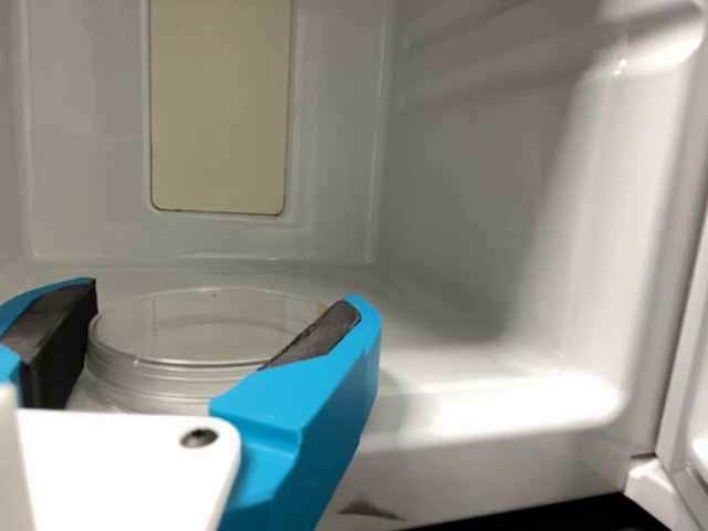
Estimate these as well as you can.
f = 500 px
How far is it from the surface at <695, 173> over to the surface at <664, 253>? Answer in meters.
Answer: Close to 0.026m.
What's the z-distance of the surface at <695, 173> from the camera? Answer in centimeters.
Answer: 15.5cm from the camera.
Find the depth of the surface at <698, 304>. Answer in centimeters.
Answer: The depth is 15.5cm.
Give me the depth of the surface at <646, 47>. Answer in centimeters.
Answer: I'd say 16.2cm.
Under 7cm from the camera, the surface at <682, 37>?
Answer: No
